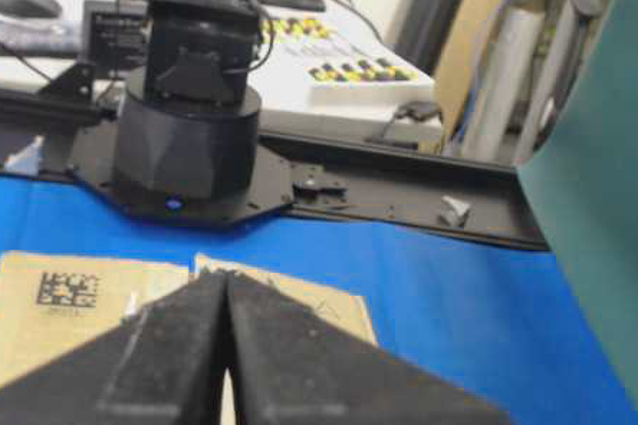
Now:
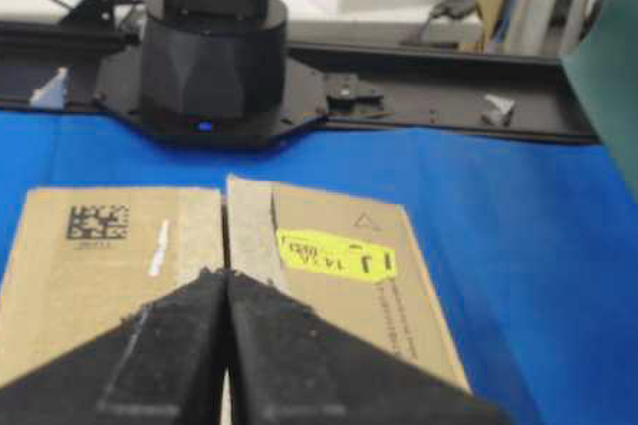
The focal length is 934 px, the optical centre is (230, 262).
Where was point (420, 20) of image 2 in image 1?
[384, 119]
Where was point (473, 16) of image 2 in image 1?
[435, 119]
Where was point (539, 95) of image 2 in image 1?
[494, 200]
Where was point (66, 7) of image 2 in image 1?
[46, 78]
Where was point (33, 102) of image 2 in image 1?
[8, 167]
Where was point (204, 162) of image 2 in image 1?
[171, 240]
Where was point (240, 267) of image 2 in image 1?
hidden
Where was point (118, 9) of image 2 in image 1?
[97, 84]
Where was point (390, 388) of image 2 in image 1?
on the gripper
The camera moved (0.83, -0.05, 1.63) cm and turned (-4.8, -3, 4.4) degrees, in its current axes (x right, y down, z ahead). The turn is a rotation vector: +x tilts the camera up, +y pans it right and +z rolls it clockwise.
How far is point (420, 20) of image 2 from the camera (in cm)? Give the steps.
Same point in image 1: (384, 119)
Lens distortion: small
Corrected for the turn = (384, 119) rotated by (4.8, 3, -4.4) degrees = (423, 22)
Disparity in x = 423 - 420 = 3 px, too small to triangulate
Estimated depth: about 120.2 cm
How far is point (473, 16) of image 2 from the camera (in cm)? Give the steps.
Same point in image 1: (435, 119)
Lens distortion: small
Corrected for the turn = (435, 119) rotated by (4.8, 3, -4.4) degrees = (476, 18)
Disparity in x = 476 - 473 = 3 px, too small to triangulate
Estimated depth: about 121.9 cm
